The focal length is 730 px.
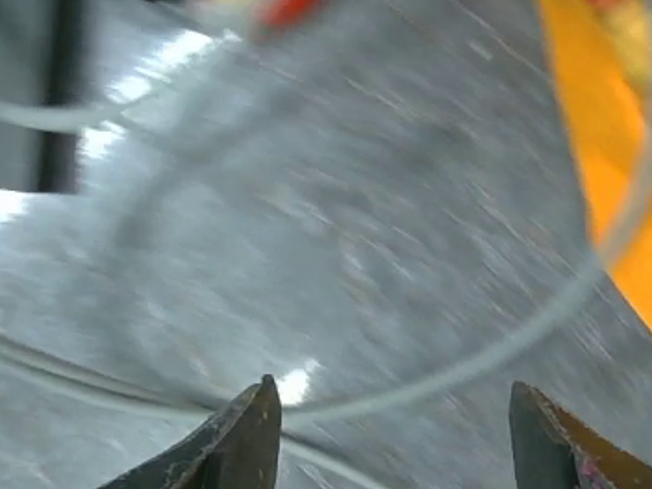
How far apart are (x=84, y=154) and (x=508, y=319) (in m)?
0.202

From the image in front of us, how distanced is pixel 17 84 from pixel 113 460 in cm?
17.0

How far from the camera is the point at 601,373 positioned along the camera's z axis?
32.2 centimetres

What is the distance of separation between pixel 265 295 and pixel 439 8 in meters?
0.147

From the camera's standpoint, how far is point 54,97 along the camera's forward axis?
0.331m

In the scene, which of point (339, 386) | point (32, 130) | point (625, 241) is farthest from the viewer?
point (339, 386)

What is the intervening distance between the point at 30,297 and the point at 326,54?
172mm

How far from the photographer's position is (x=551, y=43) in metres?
0.303

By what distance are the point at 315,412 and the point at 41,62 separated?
0.188 metres

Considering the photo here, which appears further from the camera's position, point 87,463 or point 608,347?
point 87,463

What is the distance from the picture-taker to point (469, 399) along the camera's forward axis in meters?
0.328

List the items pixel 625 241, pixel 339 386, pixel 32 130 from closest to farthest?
pixel 625 241 < pixel 32 130 < pixel 339 386

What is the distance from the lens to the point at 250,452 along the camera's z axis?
119 millimetres

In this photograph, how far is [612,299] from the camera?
0.319 m

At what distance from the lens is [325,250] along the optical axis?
329mm

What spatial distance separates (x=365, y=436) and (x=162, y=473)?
0.244 meters

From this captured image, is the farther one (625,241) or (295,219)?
(295,219)

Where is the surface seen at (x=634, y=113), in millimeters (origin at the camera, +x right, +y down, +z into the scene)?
(116, -49, 266)

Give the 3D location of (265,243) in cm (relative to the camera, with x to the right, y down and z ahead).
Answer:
(-2.6, 0.0, 33.1)

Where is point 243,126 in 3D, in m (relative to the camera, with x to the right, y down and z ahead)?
(-0.035, -0.051, 0.328)

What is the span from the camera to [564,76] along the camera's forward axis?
0.985ft

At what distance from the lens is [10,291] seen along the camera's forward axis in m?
0.341
